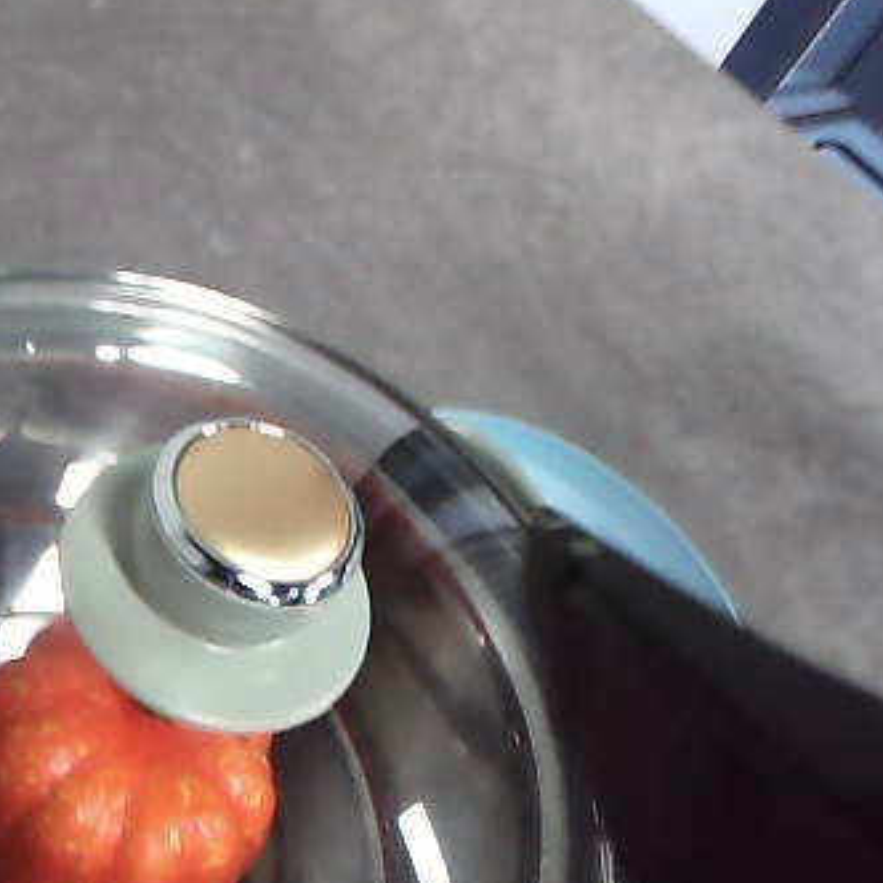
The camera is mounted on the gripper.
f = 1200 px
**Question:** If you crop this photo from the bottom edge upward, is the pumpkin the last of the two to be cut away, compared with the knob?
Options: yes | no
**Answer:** no

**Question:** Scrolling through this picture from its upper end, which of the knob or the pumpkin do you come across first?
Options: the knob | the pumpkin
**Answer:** the knob

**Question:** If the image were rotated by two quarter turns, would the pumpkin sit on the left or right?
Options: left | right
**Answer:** right

